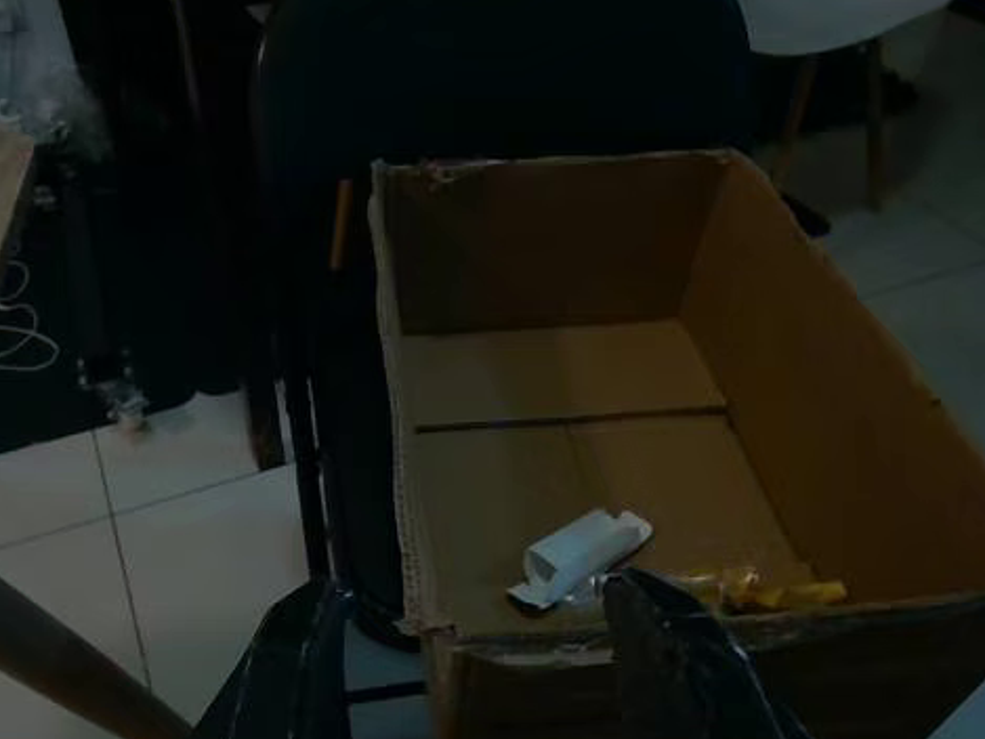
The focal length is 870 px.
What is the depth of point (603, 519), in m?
0.638
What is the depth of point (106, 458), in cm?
129.2
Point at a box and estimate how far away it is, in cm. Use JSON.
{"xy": [622, 332], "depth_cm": 82.1}
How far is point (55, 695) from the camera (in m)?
0.606
